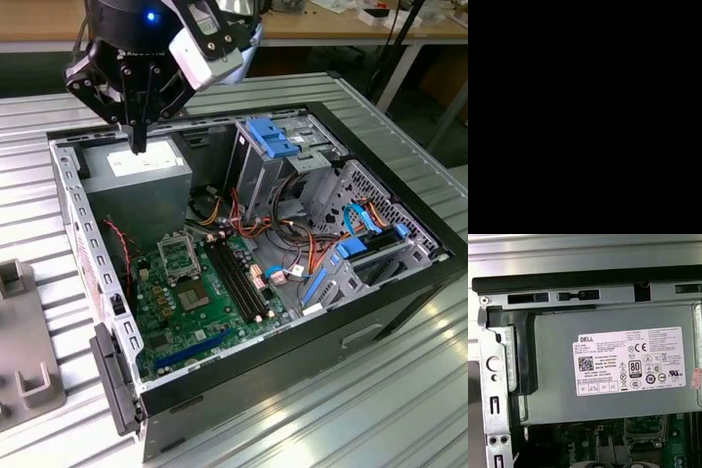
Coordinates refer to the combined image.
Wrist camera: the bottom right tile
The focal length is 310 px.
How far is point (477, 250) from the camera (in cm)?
36.7
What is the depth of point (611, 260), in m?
0.37
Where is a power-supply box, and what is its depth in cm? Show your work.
Location: (616, 366)
Edges: (609, 309), (617, 416)
Apparent size = √((617 − 609)² + (416 − 309)²) = 107 px
Real size ≈ 7.5 cm
Distance = focal length × real size ÷ apparent size = 310 × 7.5 ÷ 107 = 21.7 cm
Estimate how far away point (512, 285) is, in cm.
20.2
